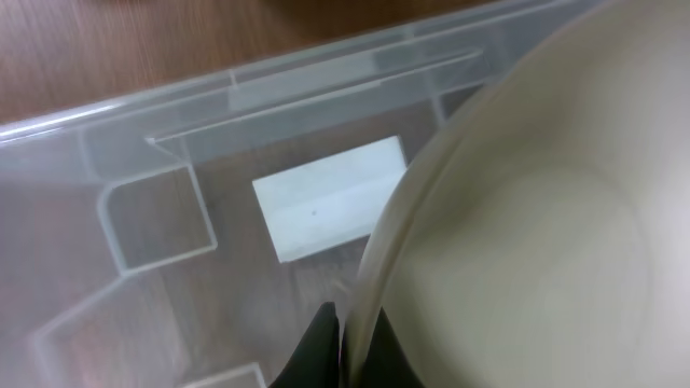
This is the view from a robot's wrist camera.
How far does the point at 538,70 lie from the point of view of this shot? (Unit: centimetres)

Close to 10.3 cm.

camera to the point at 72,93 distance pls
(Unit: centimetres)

It's about 26.6 cm away.

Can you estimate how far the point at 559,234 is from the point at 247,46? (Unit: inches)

About 10.3 in apart.

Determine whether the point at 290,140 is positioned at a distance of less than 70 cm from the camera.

yes

